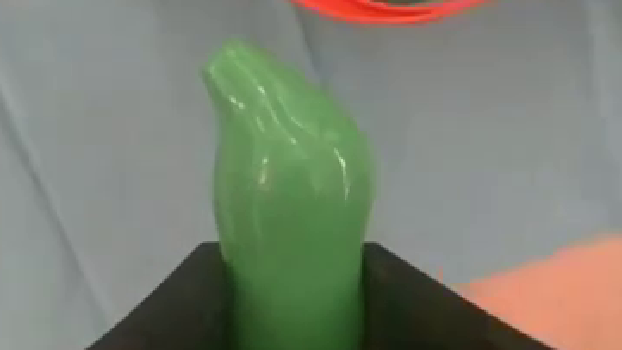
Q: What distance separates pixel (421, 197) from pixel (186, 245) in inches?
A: 3.8
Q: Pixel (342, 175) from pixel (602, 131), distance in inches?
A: 7.7
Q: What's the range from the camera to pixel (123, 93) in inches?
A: 7.9
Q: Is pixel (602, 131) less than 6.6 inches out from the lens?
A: No
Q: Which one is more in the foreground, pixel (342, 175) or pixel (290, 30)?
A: pixel (342, 175)
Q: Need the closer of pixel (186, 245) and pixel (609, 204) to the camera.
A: pixel (186, 245)
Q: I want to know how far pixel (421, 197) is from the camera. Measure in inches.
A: 9.2
